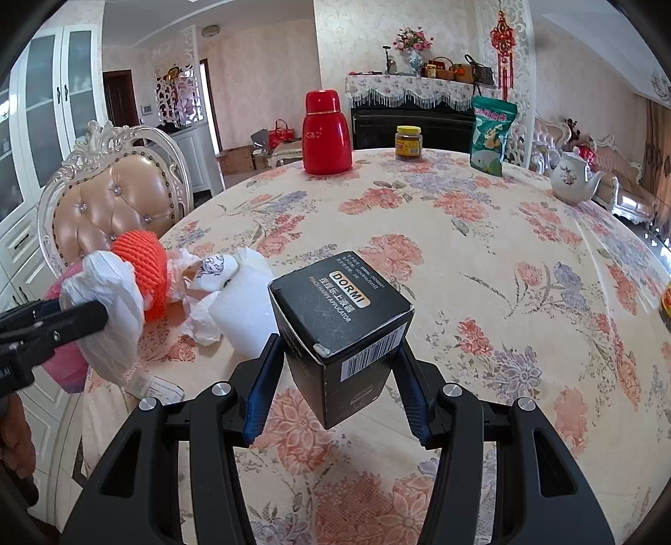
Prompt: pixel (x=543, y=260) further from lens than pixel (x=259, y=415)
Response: yep

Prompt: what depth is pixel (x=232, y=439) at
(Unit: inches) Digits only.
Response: 2.4

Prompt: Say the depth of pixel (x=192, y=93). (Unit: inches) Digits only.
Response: 89.3

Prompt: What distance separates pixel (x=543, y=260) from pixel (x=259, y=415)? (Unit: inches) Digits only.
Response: 17.1

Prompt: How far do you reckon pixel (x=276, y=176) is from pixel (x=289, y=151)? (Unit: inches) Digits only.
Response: 85.7

